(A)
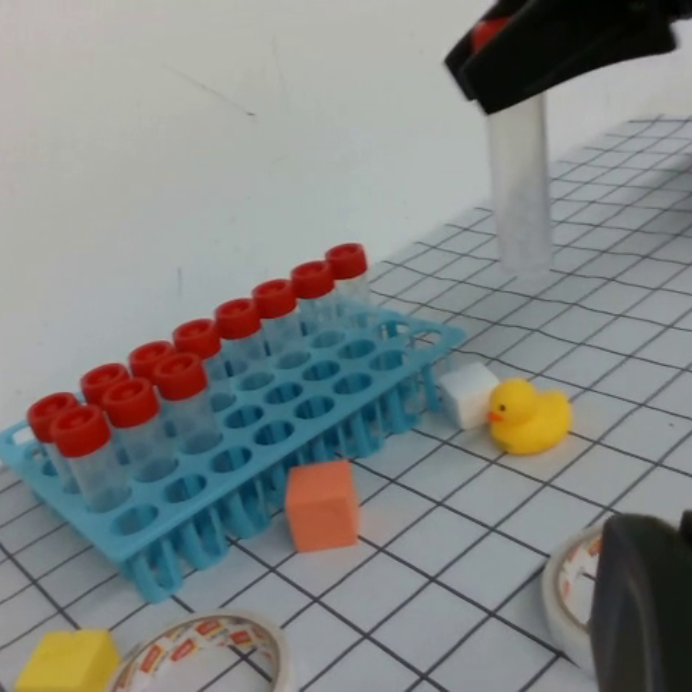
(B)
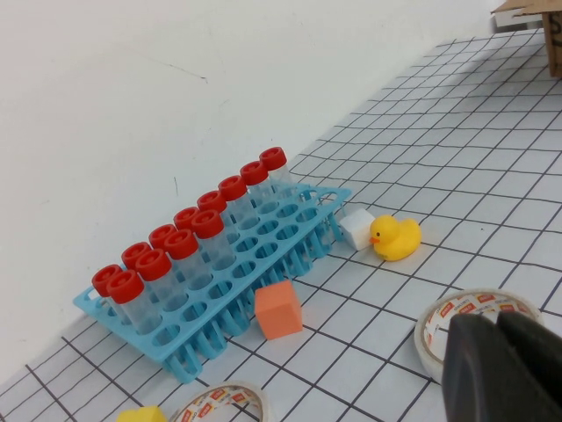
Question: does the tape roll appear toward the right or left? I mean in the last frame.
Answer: Right.

